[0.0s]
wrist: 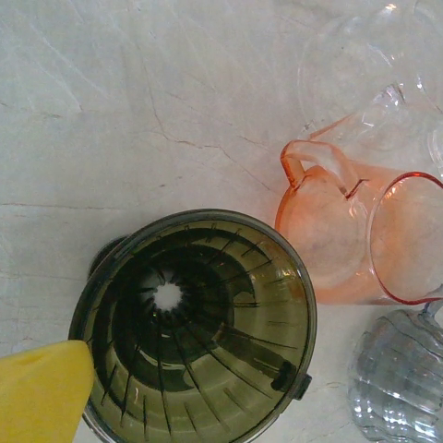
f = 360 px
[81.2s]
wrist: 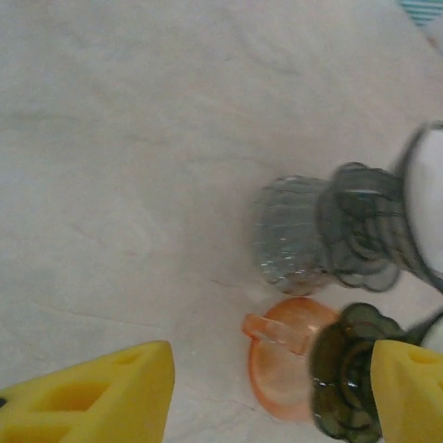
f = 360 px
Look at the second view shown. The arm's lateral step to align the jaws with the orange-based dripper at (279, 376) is 0.3 inches to the right.
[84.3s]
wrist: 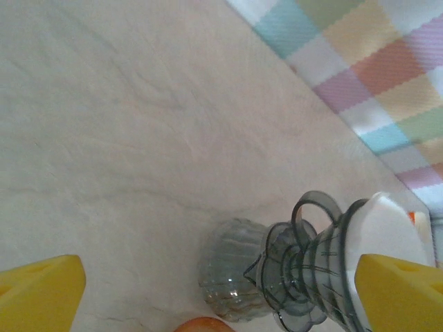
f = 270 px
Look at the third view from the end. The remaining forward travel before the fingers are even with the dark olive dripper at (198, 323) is 3.8 inches.
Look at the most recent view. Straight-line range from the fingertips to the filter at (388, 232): 5.3 inches.
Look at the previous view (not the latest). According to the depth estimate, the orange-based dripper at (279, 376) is 12.6 inches from the camera.
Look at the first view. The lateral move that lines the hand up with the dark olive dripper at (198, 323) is 1.7 inches to the left.
